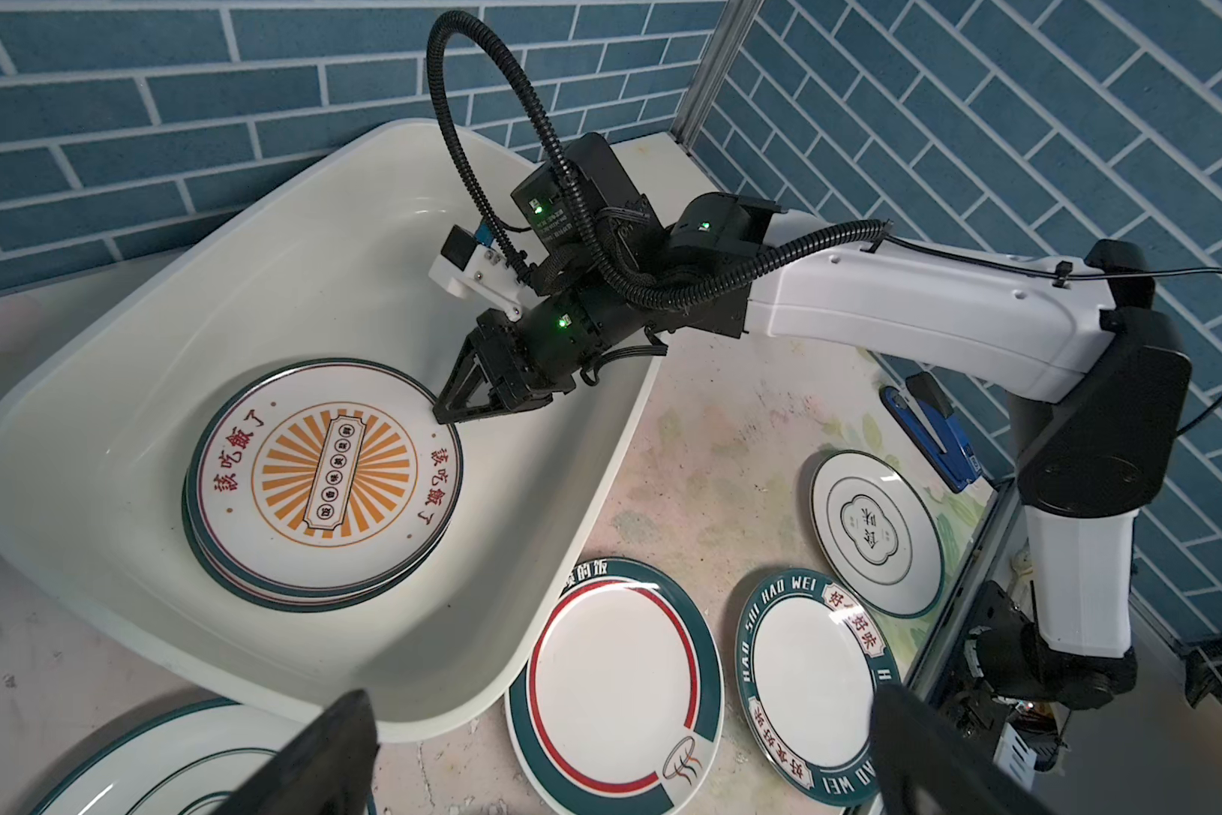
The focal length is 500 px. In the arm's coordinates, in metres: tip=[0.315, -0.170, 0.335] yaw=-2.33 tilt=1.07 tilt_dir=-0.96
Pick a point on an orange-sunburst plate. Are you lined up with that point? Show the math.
Orange-sunburst plate: pixel (325, 471)
Spot straight below the gripper: (452, 750)
Offset right in the image ≈ -0.123 m
Offset up in the image ≈ 0.166 m
Image right, in the arm's axes = (cos(yaw), sin(yaw)) = (cos(-2.33), sin(-2.33)) = (-0.688, -0.725)
Image up, in the arm's axes = (-sin(yaw), cos(yaw)) = (0.725, -0.688)
Move = offset right × image right + offset up × image up = -0.123 × (-0.688, -0.725) + 0.166 × (0.725, -0.688) = (0.205, -0.025) m
Goal = tip + move = (0.315, -0.170) + (0.205, -0.025) = (0.520, -0.195) m
Distance to move = √(0.205² + (-0.025)²) = 0.207 m
Lined up (within 0.02 m)? 0.207 ≥ 0.02, so no
